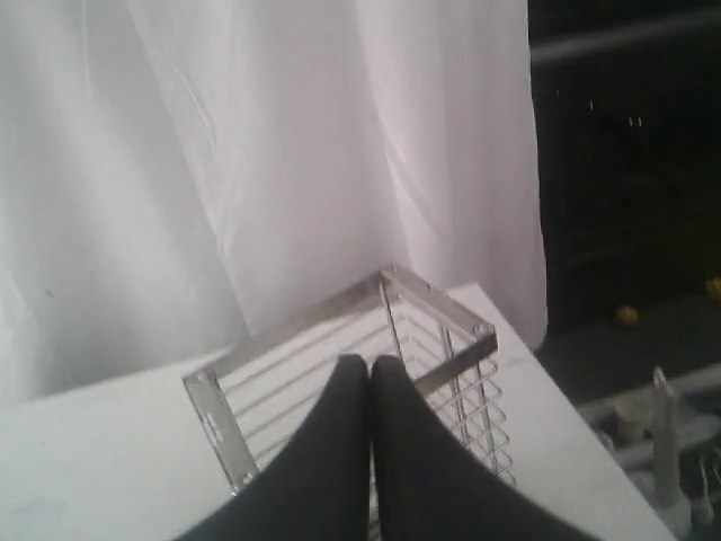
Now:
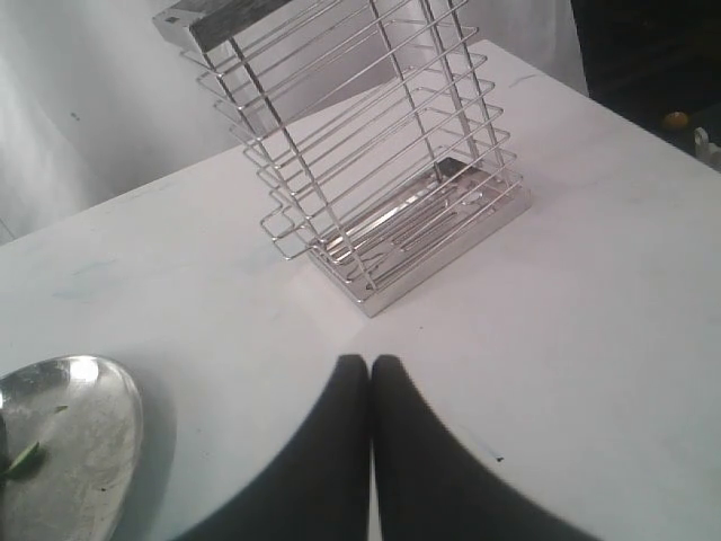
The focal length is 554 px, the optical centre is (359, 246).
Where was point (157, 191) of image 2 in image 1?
[120, 394]
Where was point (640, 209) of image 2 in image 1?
out of view
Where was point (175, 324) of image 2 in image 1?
out of view
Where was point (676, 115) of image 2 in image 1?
[627, 312]
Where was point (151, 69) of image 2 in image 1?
[142, 263]
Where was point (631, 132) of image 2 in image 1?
[624, 484]
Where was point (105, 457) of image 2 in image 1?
out of view
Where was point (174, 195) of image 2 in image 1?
[138, 408]
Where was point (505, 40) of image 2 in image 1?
[492, 277]
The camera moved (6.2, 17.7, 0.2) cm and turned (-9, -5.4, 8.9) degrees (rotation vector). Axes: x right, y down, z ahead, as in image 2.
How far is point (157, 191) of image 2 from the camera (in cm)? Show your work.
Same point in image 1: (120, 394)
Lens distortion: small
Without the rotation = (120, 394) rotated by (9, 5.4, -8.9) degrees = (203, 329)
Parallax in y = 329 - 191 = 138 px
Pixels from centre = 329 - 246 = 83 px
Depth = (focal length * move down - pixels from centre * move ahead) / parallax = (554 * 17.7 - 83 * 0.2) / 138 = (9805.8 - 16.6) / 138 = 9789.2 / 138 = 70.9 cm
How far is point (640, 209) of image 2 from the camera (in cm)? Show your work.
Same point in image 1: out of view, so can't triangulate
Depth ~ 38.6 cm
